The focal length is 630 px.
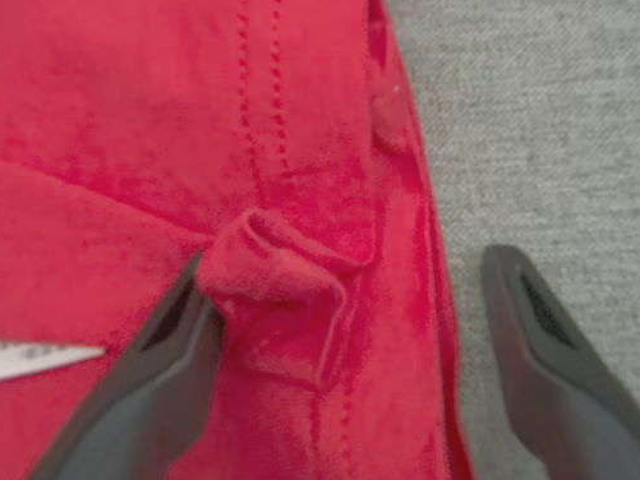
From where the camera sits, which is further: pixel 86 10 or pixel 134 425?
pixel 86 10

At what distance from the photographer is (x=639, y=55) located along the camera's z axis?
0.355 feet

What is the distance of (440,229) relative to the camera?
0.100m

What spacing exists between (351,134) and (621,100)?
0.167 feet

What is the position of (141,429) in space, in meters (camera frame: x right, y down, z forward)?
(-0.021, 0.022, 0.075)

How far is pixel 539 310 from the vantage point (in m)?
0.091

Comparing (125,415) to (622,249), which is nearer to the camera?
(125,415)

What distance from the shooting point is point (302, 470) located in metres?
0.088

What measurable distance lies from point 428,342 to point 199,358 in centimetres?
3.2

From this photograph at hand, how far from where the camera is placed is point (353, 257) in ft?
0.304

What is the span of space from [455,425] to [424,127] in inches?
1.92

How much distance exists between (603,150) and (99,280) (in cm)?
8.5

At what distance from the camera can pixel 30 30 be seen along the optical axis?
0.331ft

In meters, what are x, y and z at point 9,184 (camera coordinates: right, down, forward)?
(-0.050, -0.009, 0.102)

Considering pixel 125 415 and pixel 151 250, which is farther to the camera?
pixel 151 250

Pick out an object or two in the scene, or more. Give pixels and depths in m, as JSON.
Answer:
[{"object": "white label", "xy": [7, 359], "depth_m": 0.100}]

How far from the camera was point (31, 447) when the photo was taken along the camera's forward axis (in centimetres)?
9.9

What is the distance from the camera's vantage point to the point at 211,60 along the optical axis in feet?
0.301
